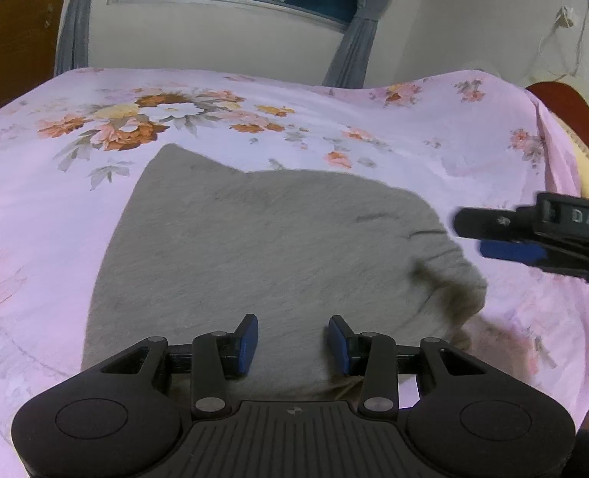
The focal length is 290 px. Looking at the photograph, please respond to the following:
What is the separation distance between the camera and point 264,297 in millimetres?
158

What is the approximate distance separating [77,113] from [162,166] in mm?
418

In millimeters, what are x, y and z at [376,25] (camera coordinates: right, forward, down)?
(569, 1538, -1515)

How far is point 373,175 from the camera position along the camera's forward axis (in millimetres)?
478

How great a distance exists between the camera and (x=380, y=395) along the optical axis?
62 millimetres

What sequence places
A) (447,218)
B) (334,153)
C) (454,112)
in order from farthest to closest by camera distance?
(454,112)
(334,153)
(447,218)

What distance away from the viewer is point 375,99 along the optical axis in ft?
3.255

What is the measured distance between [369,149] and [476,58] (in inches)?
54.63

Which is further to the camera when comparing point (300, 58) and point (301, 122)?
point (300, 58)

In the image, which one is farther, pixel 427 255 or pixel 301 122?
pixel 301 122

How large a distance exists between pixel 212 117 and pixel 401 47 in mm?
2008

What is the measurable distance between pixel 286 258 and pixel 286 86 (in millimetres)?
1004

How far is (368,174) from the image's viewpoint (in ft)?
1.562

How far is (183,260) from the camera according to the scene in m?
0.165

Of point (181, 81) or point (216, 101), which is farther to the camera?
point (181, 81)

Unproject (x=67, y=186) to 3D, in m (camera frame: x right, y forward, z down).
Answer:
(-0.269, 0.257, -0.067)

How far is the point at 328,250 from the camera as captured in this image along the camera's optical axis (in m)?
0.189

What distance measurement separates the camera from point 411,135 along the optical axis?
29.25 inches

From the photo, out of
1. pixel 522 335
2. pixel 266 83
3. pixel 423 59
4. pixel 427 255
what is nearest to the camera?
pixel 427 255

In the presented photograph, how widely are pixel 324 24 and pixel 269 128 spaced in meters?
1.667

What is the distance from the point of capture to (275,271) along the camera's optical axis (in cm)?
17.2

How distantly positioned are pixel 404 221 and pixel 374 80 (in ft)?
6.985

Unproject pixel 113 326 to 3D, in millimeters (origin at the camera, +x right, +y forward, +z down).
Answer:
(-99, 128, 47)
